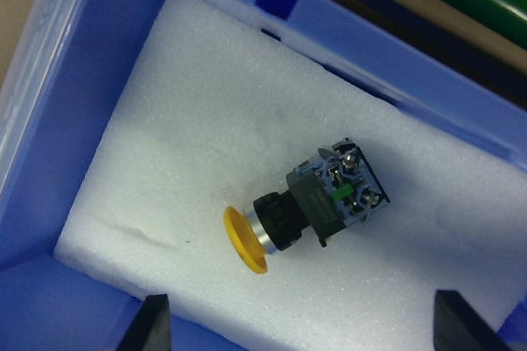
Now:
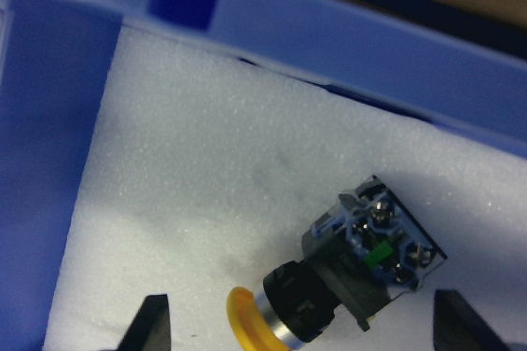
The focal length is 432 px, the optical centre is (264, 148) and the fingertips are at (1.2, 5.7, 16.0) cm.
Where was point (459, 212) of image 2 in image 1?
[403, 174]
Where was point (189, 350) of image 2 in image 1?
[181, 253]
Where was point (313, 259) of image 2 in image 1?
[295, 190]
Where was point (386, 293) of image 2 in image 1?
[343, 221]
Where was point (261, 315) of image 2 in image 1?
[250, 225]
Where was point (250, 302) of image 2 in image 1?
[242, 216]
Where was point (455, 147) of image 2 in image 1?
[409, 126]
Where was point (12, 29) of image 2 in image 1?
out of view
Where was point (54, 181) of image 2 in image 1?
[96, 101]
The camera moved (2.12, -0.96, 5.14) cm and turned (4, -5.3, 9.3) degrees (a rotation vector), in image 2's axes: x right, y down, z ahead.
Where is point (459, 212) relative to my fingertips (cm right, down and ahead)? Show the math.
Same point in image 1: (403, 174)
Lens distortion: small
Corrected for the turn = (403, 174) rotated by (-4, 5.3, -9.3) degrees = (454, 179)
Shift in y = 179 − 212 = -33 px
Pixels from centre = 179 − 148 = 31 px
Depth = (focal length × move down − pixels from centre × move ahead) / shift = (432 × (-0.96) − 31 × 5.14) / (-33) = (-414.72 − 159.34) / (-33) = -574.06 / (-33) = 17.4 cm
Right of the camera = (x − centre x) × depth / focal length = (459 − 264) × 17.4 / 432 = 7.9 cm
Down from the camera = (y − centre y) × depth / focal length = (212 − 148) × 17.4 / 432 = 2.6 cm
From the fingertips = (right, down, depth) − fingertips = (7.9, 2.6, 17.4) − (1.2, 5.7, 16.0) = (6.7, -3.1, 1.4) cm
Between the fingers? no
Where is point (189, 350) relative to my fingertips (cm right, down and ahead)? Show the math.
Same point in image 1: (181, 253)
Lens distortion: small
Corrected for the turn = (181, 253) rotated by (-4, 5.3, -9.3) degrees = (241, 293)
Shift in y = 293 − 350 = -57 px
Pixels from centre = 293 − 148 = 145 px
Depth = (focal length × move down − pixels from centre × move ahead) / shift = (432 × (-0.96) − 145 × 5.14) / (-57) = (-414.72 − 745.3) / (-57) = -1160.02 / (-57) = 20.4 cm
Right of the camera = (x − centre x) × depth / focal length = (189 − 264) × 20.4 / 432 = -3.5 cm
Down from the camera = (y − centre y) × depth / focal length = (350 − 148) × 20.4 / 432 = 9.5 cm
From the fingertips = (right, down, depth) − fingertips = (-3.5, 9.5, 20.4) − (1.2, 5.7, 16.0) = (-4.7, 3.8, 4.4) cm
Between the fingers? no
